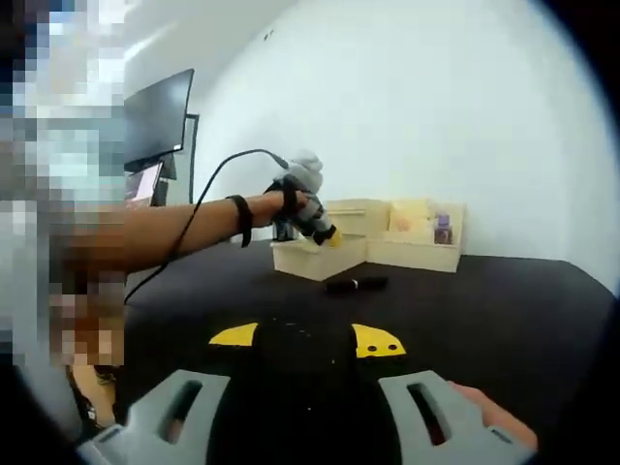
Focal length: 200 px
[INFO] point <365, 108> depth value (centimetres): 62.6
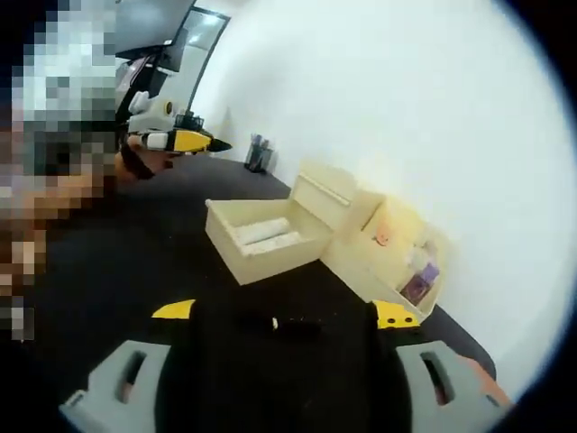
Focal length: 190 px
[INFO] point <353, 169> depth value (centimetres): 50.3
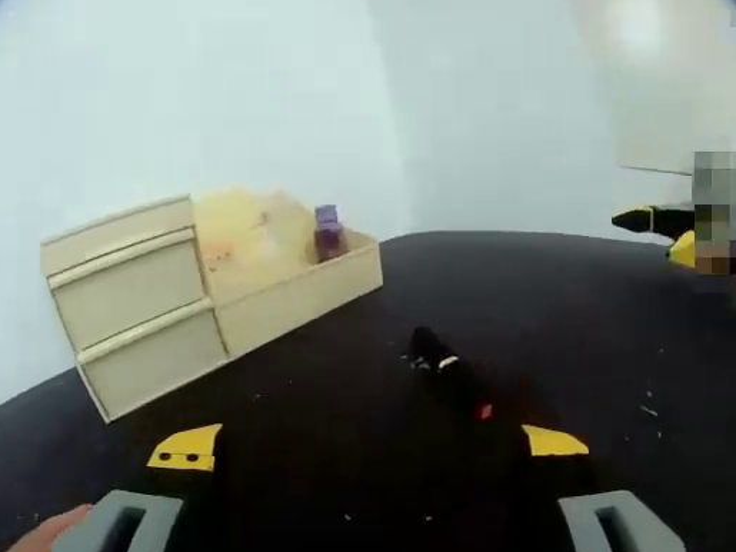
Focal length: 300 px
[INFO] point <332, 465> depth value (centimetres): 12.4
